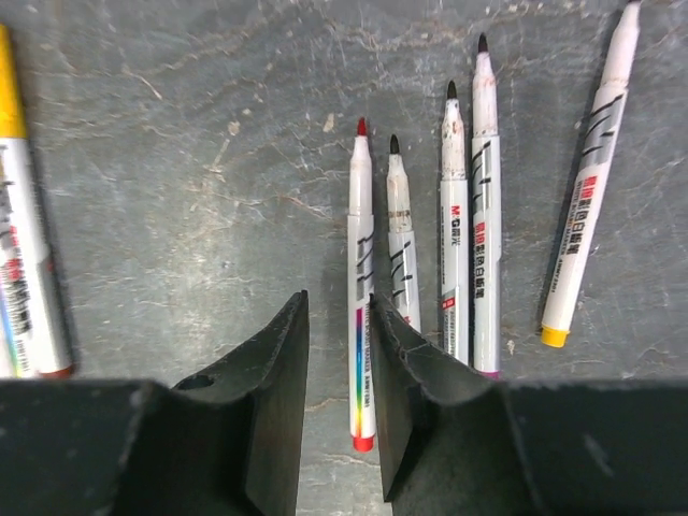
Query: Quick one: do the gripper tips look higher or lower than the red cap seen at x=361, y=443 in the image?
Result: Higher
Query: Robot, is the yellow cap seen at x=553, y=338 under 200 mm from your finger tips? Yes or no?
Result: Yes
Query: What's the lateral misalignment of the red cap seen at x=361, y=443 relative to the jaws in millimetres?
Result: right: 9
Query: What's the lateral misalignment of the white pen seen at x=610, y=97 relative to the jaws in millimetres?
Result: right: 99
